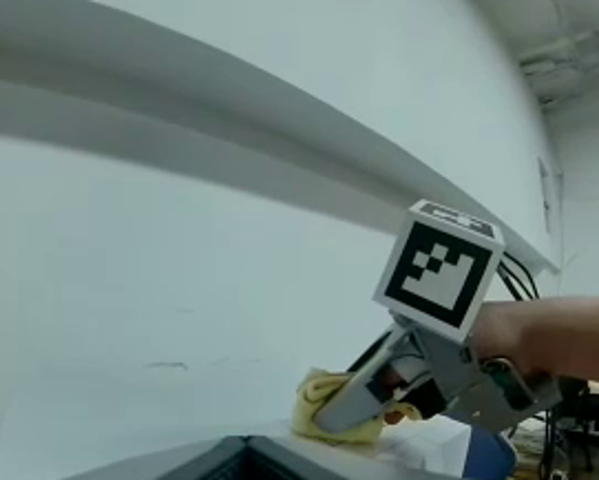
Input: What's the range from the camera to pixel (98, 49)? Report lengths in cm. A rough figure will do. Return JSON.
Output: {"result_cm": 46}
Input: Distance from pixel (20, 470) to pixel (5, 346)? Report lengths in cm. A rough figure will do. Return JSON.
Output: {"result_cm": 32}
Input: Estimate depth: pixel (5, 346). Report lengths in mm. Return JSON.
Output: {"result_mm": 355}
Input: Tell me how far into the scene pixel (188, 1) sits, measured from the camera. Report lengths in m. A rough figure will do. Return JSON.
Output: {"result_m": 0.46}
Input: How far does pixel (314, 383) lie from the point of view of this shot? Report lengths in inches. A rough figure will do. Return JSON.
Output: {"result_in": 10}
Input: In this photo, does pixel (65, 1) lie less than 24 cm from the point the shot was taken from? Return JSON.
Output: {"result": false}
